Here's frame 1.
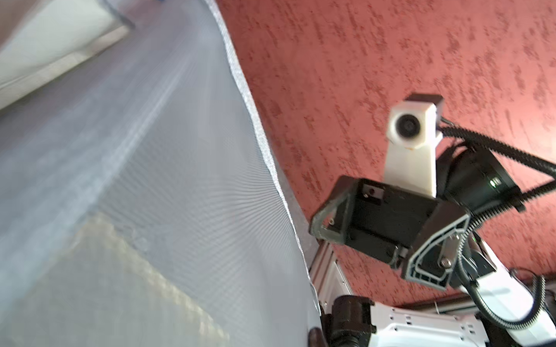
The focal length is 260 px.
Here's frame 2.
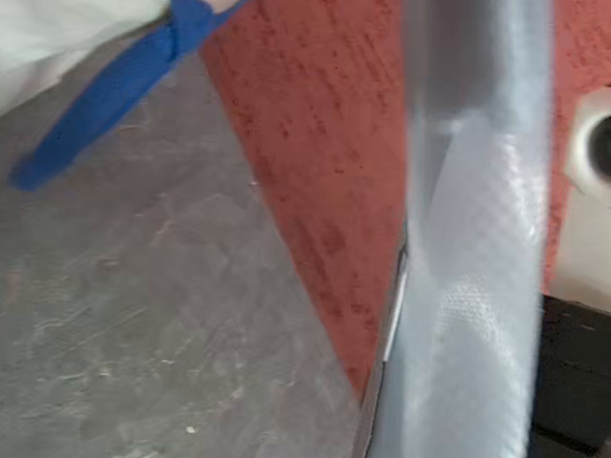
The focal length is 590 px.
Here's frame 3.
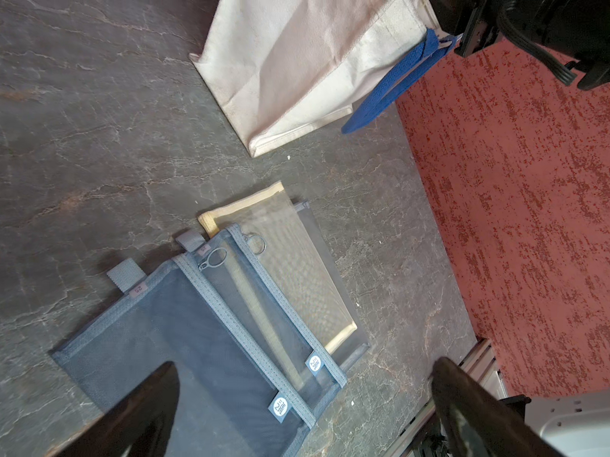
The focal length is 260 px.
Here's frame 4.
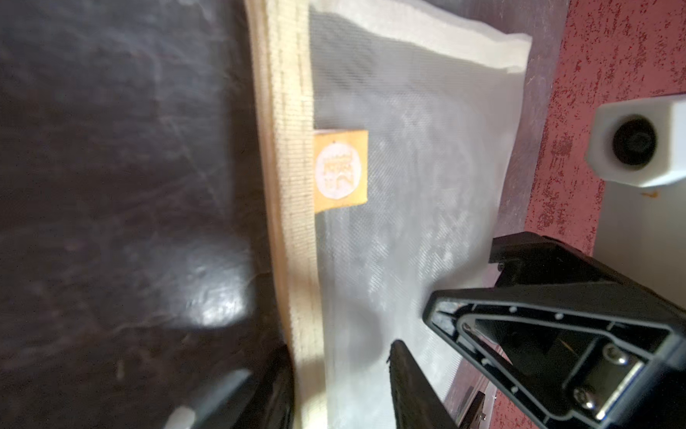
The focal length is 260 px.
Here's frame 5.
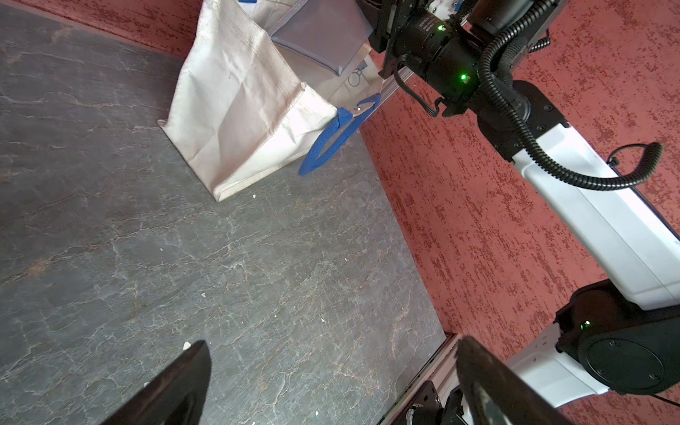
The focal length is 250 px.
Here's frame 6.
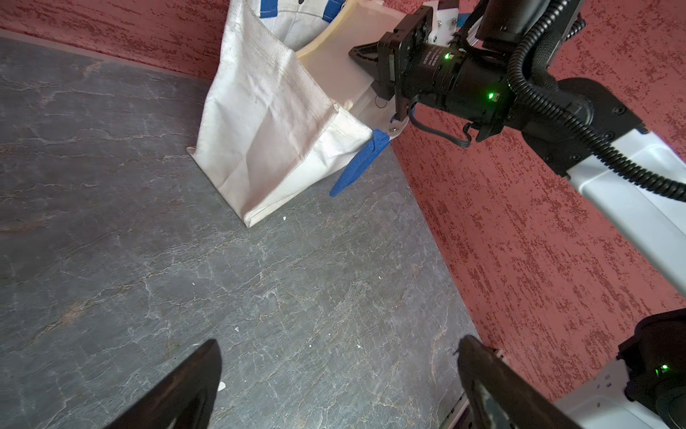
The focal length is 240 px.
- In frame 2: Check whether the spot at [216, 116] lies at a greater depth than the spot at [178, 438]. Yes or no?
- yes
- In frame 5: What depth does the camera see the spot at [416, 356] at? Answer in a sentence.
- Judging by eye, the spot at [416, 356] is 23 inches from the camera.
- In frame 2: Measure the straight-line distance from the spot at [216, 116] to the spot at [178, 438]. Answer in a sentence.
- The straight-line distance between the spot at [216, 116] and the spot at [178, 438] is 15 inches.
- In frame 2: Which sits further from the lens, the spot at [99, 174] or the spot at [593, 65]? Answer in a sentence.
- Measured from the camera, the farther of the spot at [593, 65] and the spot at [99, 174] is the spot at [593, 65].
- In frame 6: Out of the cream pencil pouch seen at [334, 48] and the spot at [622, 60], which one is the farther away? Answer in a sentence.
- Of the two, the cream pencil pouch seen at [334, 48] and the spot at [622, 60], the farther is the spot at [622, 60].
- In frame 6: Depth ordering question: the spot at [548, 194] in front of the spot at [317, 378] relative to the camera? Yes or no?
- no
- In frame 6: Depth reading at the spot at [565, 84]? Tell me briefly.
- The depth of the spot at [565, 84] is 8 inches.
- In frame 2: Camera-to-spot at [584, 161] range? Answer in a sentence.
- Relative to the camera, the spot at [584, 161] sits at a depth of 8 inches.
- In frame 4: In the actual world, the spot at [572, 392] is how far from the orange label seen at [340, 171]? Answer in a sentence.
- The real-world distance between the spot at [572, 392] and the orange label seen at [340, 171] is approximately 5 inches.
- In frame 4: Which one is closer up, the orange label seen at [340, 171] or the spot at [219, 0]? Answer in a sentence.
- Of the orange label seen at [340, 171] and the spot at [219, 0], the camera is closer to the spot at [219, 0].
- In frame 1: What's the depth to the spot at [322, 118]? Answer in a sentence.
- Relative to the camera, the spot at [322, 118] sits at a depth of 28 inches.
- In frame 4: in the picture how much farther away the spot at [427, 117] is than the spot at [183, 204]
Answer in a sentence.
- The depth gap between the spot at [183, 204] and the farther spot at [427, 117] is 2 inches.
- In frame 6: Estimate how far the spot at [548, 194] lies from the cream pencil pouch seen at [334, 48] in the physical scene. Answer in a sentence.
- The distance from the cream pencil pouch seen at [334, 48] to the spot at [548, 194] is 22 inches.
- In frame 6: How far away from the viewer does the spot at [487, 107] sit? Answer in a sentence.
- The camera sees the spot at [487, 107] at a depth of 9 inches.
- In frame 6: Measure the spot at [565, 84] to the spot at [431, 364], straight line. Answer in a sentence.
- The actual distance between the spot at [565, 84] and the spot at [431, 364] is close to 19 inches.
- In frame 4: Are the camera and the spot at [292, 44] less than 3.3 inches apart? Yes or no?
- yes
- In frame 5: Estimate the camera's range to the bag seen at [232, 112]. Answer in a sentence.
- From the lens, the bag seen at [232, 112] is about 13 inches away.
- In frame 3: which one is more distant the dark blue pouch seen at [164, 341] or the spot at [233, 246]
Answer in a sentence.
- Of the two, the dark blue pouch seen at [164, 341] and the spot at [233, 246], the farther is the spot at [233, 246].
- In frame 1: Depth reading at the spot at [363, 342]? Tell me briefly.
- The depth of the spot at [363, 342] is 16 inches.
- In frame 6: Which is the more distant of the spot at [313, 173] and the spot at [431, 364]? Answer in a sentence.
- As for the spot at [313, 173] and the spot at [431, 364], the farther away is the spot at [431, 364].
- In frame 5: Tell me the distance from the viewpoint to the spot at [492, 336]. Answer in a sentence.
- The spot at [492, 336] lies at roughly 27 inches from the camera.
